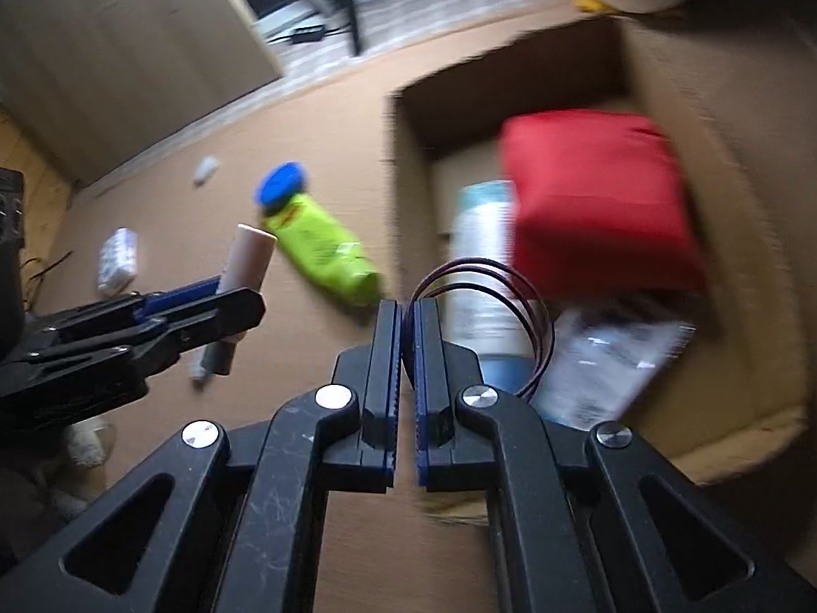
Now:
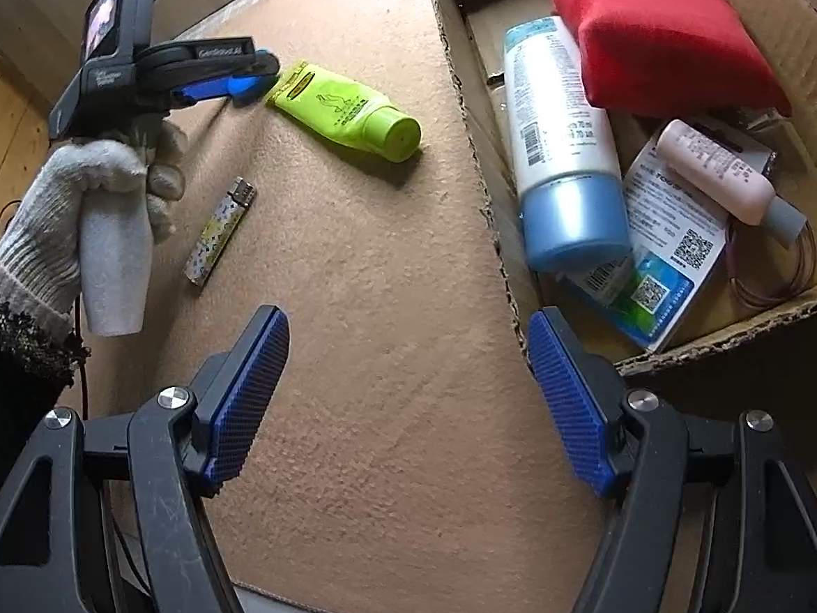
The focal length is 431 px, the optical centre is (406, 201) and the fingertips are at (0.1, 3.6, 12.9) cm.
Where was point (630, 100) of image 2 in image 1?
[556, 283]
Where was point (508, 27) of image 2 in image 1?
[464, 184]
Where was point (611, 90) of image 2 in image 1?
[538, 274]
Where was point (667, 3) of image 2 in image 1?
[603, 187]
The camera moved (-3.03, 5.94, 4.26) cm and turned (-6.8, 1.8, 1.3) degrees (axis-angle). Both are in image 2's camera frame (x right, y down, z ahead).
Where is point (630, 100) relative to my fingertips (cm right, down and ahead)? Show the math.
Match in image 1: (556, 283)
Lens distortion: too large to triangulate
Depth ~ 16.0 cm
Right of the camera ~ 9.4 cm
Down from the camera ~ -4.2 cm
From the fingertips = (right, down, depth) - fingertips = (9.4, -4.2, 16.0) - (0.1, 3.6, 12.9) = (9.3, -7.8, 3.1) cm
Would closing now pinch that exact spot? no
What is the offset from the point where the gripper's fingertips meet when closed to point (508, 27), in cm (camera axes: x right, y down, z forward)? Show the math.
Match in image 1: (464, 184)
Lens distortion: too large to triangulate
Depth ~ 25.4 cm
Right of the camera ~ 6.5 cm
Down from the camera ~ -11.1 cm
From the fingertips = (right, down, depth) - fingertips = (6.5, -11.1, 25.4) - (0.1, 3.6, 12.9) = (6.4, -14.7, 12.5) cm
Would closing now pinch that exact spot? no
